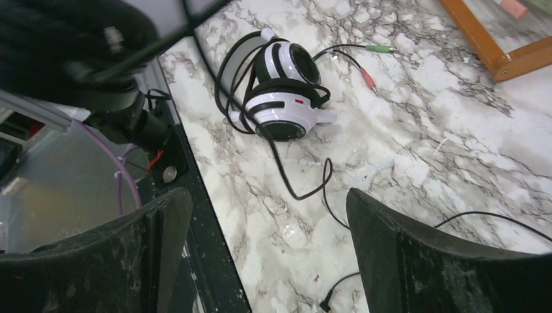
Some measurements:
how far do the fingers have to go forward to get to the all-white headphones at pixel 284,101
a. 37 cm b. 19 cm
b
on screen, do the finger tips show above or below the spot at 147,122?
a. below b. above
a
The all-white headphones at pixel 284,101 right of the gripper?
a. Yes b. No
a
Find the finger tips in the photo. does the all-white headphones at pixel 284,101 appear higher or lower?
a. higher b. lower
a
